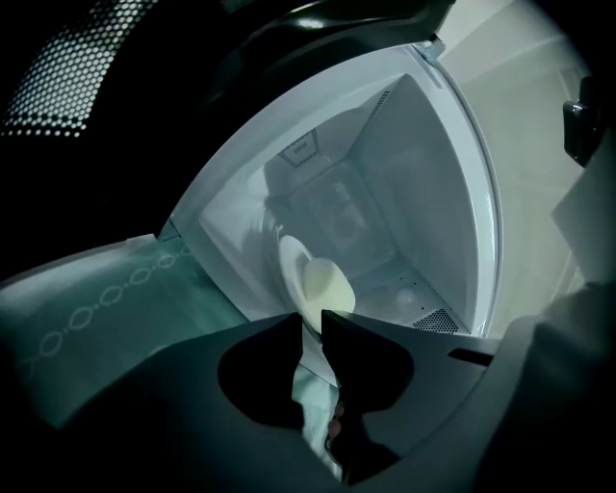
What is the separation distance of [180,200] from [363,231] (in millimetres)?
347

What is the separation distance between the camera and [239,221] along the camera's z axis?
130 millimetres

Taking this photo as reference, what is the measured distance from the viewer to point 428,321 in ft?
0.59

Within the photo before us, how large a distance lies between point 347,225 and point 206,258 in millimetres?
304

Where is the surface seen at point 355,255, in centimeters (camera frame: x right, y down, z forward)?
(11.8, 2.8, 36.4)

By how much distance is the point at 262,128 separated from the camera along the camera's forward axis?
7.0 centimetres

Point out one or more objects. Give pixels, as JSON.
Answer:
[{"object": "microwave", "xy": [434, 183]}]

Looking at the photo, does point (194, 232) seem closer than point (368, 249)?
Yes

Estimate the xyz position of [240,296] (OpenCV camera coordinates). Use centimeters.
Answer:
(-6.1, 4.5, 11.8)

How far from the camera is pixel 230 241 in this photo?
0.377ft

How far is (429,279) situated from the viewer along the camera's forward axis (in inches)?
8.99

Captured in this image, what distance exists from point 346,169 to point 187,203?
1.034ft

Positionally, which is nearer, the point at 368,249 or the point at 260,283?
the point at 260,283

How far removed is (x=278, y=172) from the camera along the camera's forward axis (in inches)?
8.48

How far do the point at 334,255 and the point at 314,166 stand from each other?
0.709 ft

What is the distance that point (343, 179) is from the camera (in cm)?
31.7

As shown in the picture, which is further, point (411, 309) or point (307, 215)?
point (307, 215)

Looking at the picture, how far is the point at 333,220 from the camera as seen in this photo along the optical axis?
0.34m
